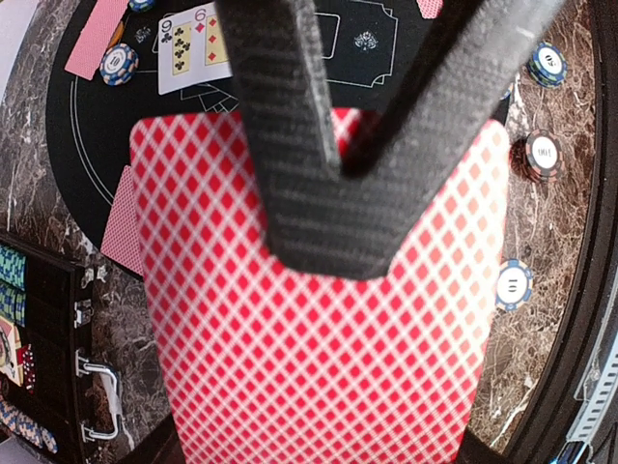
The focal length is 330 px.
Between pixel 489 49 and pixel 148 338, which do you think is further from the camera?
pixel 148 338

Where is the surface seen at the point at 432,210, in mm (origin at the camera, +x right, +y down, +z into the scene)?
(20, -3, 47)

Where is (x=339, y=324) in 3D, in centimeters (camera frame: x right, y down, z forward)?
(0.6, 1.5, 5.3)

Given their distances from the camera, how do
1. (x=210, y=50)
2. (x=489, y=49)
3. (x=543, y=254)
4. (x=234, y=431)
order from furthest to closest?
(x=210, y=50) > (x=543, y=254) > (x=234, y=431) > (x=489, y=49)

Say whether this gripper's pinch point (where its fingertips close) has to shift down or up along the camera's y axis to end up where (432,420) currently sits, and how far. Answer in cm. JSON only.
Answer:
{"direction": "up", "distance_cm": 1.8}

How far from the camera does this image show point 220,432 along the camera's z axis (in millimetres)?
62

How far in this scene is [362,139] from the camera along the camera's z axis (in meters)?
0.046

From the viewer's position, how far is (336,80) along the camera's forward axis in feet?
0.812

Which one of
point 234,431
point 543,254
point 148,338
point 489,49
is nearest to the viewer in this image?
point 489,49

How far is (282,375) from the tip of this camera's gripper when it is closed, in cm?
4.6

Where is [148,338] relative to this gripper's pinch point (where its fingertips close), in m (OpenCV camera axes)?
(-0.147, 0.046, 0.189)

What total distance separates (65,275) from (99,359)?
9.6 cm

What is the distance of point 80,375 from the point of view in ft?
0.872

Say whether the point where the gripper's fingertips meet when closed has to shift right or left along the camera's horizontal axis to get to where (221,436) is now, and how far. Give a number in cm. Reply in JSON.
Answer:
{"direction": "left", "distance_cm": 2.0}

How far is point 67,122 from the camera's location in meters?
0.282

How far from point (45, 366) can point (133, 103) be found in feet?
1.033

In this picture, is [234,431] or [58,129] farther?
[58,129]

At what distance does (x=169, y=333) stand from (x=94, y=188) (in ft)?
0.946

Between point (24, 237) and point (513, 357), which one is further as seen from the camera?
point (24, 237)

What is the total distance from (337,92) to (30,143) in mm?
355

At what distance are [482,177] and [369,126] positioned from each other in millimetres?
19

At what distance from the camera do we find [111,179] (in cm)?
27.6

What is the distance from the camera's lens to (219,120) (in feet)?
0.158

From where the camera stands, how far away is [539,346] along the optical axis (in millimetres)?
236

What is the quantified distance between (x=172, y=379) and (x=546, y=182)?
0.288m

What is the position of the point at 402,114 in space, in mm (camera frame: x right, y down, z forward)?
(13, -15, 40)

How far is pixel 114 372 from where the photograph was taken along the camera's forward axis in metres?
0.282
